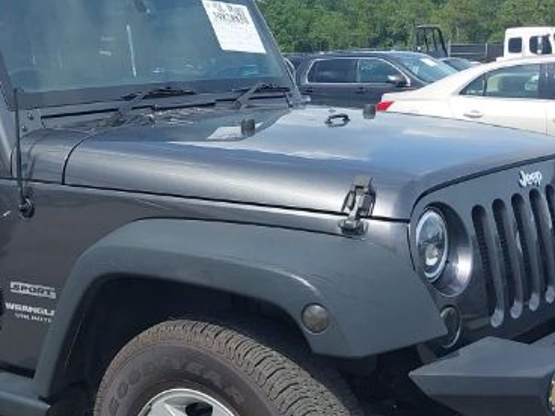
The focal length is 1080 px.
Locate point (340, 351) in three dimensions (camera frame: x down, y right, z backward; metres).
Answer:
(0.37, 0.16, -2.81)

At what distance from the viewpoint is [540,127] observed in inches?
459

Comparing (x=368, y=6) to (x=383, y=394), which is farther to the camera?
(x=368, y=6)

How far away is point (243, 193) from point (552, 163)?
1.18m

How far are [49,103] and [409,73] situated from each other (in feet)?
44.0

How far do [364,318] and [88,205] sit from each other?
1068 millimetres

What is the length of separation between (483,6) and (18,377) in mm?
71995

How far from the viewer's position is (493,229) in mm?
3276

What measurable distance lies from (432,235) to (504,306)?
1.23 feet

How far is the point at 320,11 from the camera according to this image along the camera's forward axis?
195 feet

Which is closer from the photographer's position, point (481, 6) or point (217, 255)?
point (217, 255)

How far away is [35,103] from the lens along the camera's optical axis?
3.78m

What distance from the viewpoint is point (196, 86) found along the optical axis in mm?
4347

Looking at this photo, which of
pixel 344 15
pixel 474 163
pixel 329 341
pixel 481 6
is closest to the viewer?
pixel 329 341

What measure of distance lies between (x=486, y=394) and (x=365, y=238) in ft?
1.66

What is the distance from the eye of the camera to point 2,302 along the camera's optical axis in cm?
375

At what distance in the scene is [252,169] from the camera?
3.17 metres

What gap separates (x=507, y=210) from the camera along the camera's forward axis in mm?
3377

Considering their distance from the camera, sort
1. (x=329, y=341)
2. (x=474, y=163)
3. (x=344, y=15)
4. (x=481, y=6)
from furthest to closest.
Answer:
(x=481, y=6) > (x=344, y=15) > (x=474, y=163) > (x=329, y=341)

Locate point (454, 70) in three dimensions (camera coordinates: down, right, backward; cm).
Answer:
(-225, 287, -1848)

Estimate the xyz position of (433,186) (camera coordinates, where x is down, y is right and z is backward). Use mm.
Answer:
(-59, 428, -3097)

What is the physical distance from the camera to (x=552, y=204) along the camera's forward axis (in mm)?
3673
